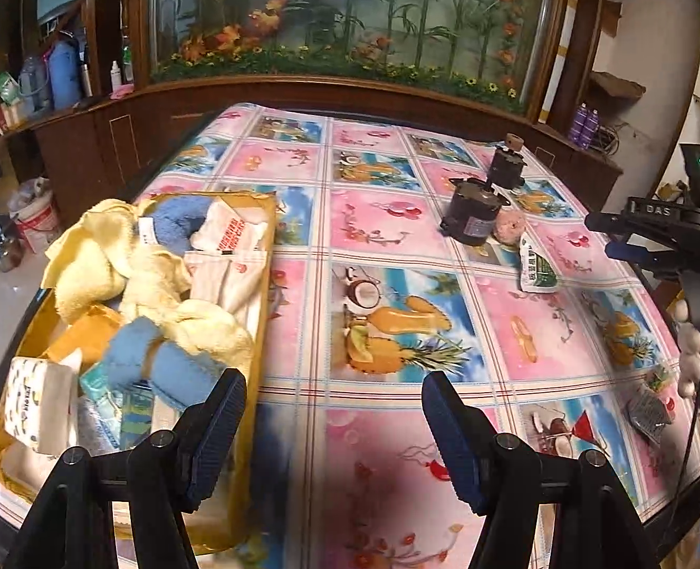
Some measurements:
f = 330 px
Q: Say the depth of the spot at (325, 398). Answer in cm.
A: 20.9 centimeters from the camera.
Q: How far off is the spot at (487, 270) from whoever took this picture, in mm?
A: 335 millimeters from the camera.
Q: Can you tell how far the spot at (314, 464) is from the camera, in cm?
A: 17.5 centimeters from the camera.
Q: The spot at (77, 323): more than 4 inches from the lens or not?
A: Yes
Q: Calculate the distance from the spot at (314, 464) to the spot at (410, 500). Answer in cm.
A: Looks like 6.4 centimeters.
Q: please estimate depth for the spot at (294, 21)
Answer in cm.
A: I'd estimate 98.7 centimeters.
